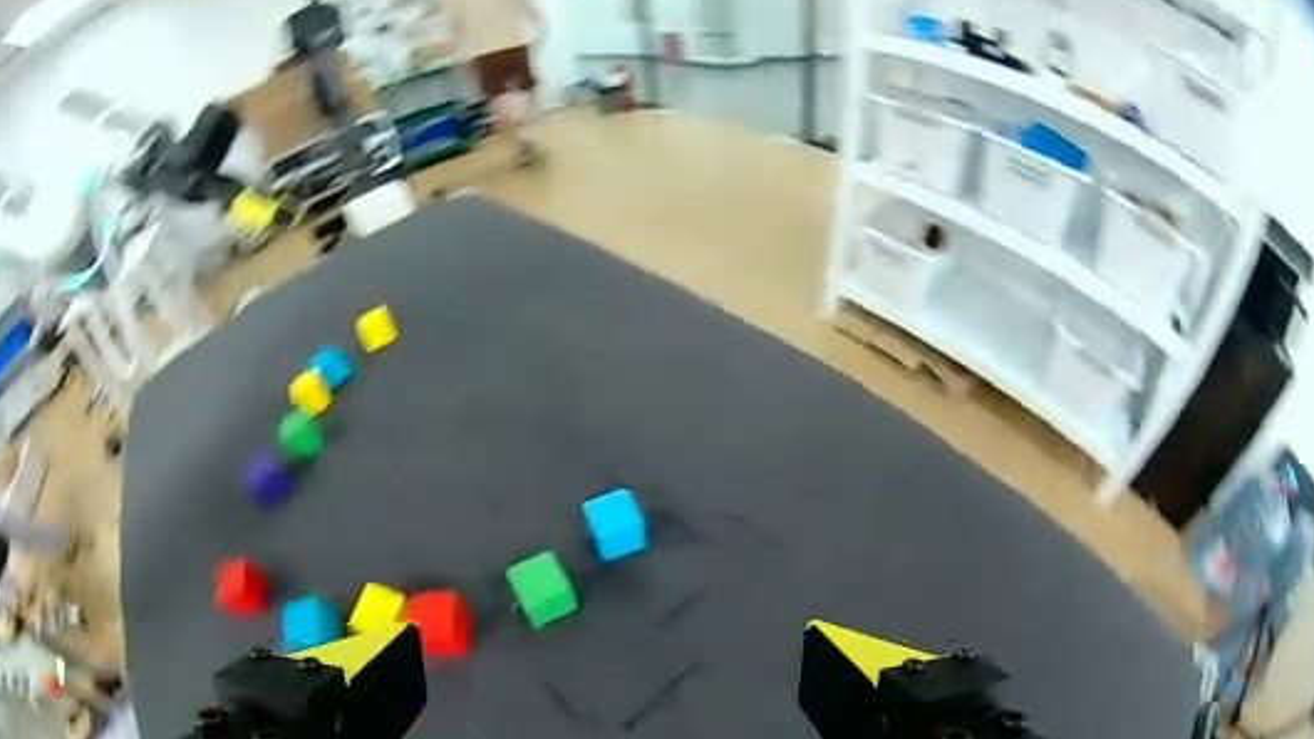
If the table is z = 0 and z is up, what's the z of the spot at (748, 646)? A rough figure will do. 0cm
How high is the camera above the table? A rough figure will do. 30cm
